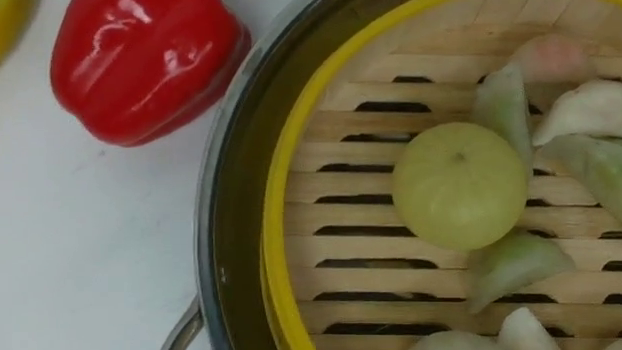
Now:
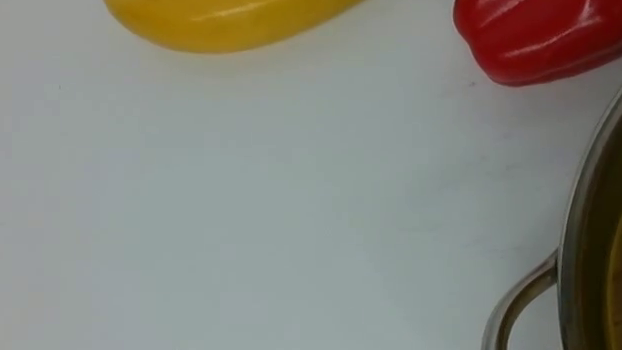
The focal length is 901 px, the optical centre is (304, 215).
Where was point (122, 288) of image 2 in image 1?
out of view
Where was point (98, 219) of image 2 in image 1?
out of view
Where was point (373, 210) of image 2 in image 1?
[36, 301]
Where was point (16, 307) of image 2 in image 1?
out of view
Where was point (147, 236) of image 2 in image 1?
out of view
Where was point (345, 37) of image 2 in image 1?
out of view
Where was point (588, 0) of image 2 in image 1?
[167, 53]
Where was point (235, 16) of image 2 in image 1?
out of view
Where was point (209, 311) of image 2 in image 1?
out of view
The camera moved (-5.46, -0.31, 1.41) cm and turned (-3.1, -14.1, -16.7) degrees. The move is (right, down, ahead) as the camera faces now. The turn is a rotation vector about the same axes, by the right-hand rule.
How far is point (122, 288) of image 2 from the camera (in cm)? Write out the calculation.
Same point in image 1: out of view, so can't triangulate
Depth ≈ 43.1 cm
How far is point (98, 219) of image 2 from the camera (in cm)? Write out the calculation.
Same point in image 1: out of view, so can't triangulate
Depth ≈ 44.1 cm
